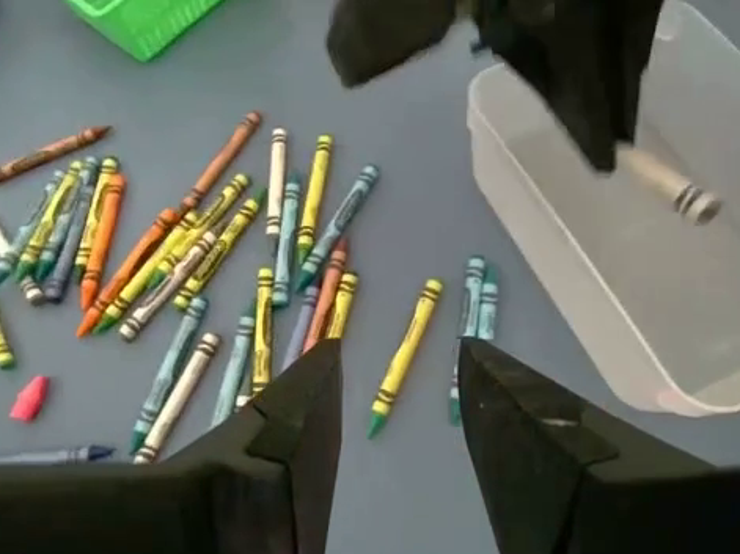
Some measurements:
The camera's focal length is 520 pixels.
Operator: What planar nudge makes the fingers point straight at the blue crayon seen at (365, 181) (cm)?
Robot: left by 0.4 cm, up by 0.2 cm
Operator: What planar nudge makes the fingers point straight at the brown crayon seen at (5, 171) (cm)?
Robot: left by 24.9 cm, up by 0.2 cm
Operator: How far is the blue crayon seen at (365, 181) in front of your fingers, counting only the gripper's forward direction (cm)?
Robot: about 21.6 cm
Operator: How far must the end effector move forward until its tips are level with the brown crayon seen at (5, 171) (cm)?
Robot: about 25.6 cm
